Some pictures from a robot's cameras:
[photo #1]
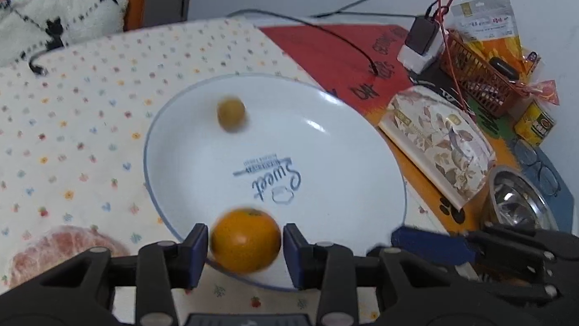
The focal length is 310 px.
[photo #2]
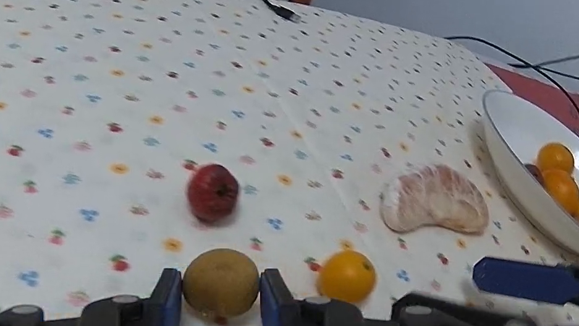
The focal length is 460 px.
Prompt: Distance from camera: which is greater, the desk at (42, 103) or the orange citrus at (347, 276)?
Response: Looks like the desk.

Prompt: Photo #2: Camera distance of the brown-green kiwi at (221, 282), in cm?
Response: About 15.2 centimetres from the camera.

